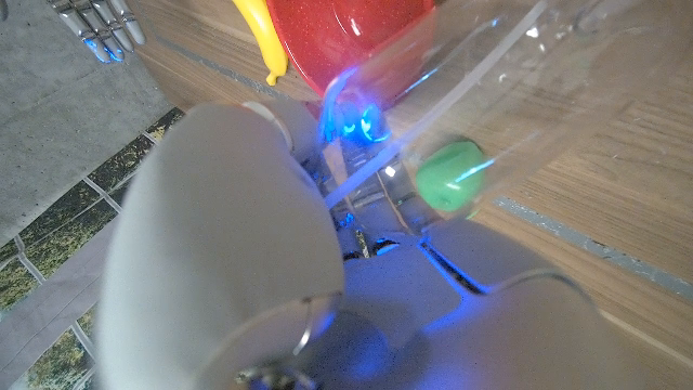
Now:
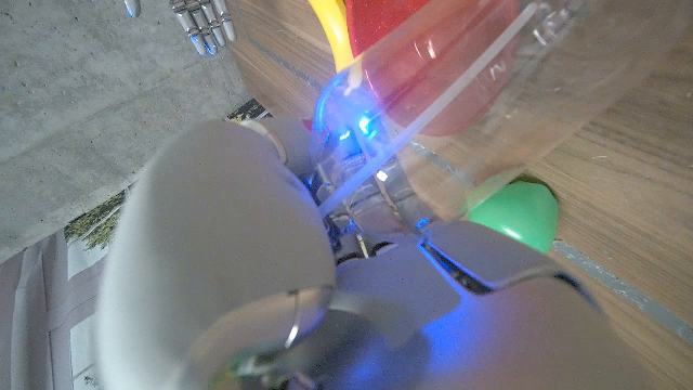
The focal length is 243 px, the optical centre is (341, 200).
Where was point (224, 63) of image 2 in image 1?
[131, 69]
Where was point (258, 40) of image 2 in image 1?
[169, 39]
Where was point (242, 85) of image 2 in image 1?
[158, 93]
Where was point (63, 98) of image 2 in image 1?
out of view
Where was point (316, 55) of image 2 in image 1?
[240, 48]
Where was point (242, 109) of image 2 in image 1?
[162, 121]
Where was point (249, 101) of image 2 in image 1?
[171, 110]
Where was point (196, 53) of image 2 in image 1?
[92, 60]
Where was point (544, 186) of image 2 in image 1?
[472, 144]
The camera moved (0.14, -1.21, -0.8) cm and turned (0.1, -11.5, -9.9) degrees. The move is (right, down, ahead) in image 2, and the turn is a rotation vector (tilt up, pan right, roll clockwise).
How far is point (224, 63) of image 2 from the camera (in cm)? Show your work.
Match in image 1: (131, 69)
Lens distortion: small, but non-square pixels can throw off triangulation
Depth ≈ 82.6 cm
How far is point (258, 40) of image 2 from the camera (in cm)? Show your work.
Match in image 1: (169, 39)
Lens distortion: small, but non-square pixels can throw off triangulation
Depth ≈ 59.1 cm
